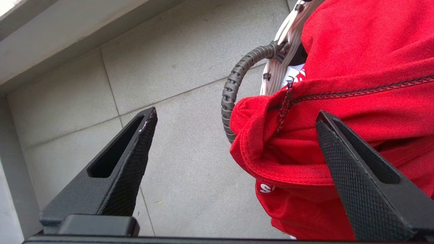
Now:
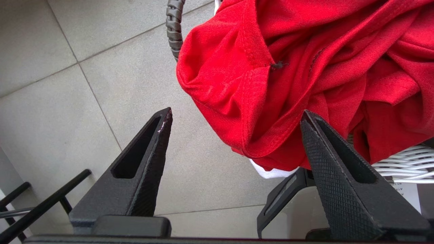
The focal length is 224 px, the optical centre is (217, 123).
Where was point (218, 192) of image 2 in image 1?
out of view
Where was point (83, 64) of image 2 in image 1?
[124, 117]
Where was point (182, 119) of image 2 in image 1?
[210, 176]
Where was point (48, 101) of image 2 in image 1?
[85, 149]
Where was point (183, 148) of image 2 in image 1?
[208, 207]
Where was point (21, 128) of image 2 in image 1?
[56, 172]
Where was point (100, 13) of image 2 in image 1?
[146, 75]
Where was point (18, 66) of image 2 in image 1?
[67, 116]
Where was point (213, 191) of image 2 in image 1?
out of view
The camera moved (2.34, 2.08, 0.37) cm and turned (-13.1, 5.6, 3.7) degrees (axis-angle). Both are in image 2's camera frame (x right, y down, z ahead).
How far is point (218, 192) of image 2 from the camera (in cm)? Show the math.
Same point in image 1: out of view, so can't triangulate
Depth ~ 73.1 cm
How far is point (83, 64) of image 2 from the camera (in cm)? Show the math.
Same point in image 1: (124, 117)
Lens distortion: small
With the camera's turn undone = (124, 117) rotated by (13.1, -5.6, -3.7) degrees = (92, 70)
Disparity in x = 92 - 83 = 9 px, too small to triangulate
Depth ~ 67.8 cm
